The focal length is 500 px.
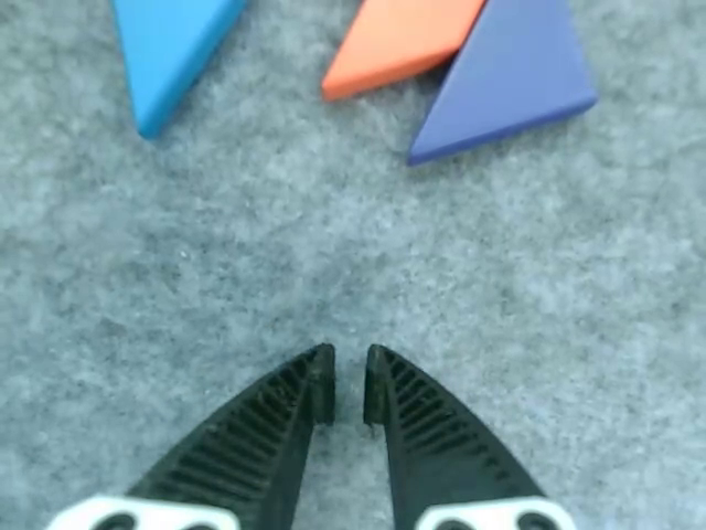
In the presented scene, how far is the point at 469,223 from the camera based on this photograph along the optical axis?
4.81 inches

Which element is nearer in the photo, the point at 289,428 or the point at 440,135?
the point at 289,428

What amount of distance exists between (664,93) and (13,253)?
0.541 feet

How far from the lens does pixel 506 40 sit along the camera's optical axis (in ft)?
0.376

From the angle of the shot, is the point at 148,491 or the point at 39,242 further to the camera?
the point at 39,242

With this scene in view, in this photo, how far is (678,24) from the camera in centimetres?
12.2

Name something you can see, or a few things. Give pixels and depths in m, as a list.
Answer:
- purple triangle (513, 77): 0.114 m

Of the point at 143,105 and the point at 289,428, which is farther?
the point at 143,105

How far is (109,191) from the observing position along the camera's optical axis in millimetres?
124

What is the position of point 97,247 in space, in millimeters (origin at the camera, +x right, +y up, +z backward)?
(-66, 4, -123)

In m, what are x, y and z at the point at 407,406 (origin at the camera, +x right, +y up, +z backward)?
(0.008, -0.028, -0.100)

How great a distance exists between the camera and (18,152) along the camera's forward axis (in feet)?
0.411

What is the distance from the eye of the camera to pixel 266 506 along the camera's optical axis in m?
0.079

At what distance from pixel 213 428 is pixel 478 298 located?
0.067m

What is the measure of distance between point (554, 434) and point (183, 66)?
0.124 meters

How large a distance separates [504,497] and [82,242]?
0.364 ft

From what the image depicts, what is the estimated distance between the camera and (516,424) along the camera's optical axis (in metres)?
0.121

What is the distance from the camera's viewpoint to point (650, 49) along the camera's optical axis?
12.2cm
